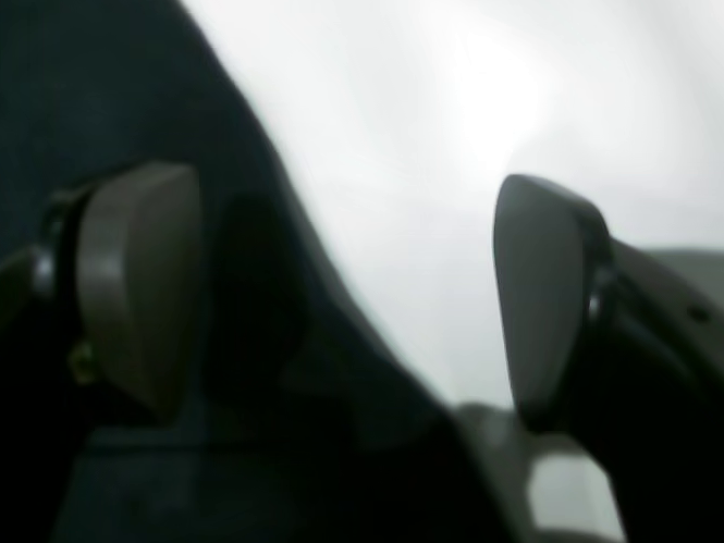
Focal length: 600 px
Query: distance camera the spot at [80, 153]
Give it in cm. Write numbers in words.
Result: Fourteen centimetres.
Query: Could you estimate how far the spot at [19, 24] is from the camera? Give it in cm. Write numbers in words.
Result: Fourteen centimetres.
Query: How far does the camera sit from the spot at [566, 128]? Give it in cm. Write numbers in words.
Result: Fourteen centimetres.
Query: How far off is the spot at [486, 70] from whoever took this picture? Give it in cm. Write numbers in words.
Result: Fifteen centimetres.
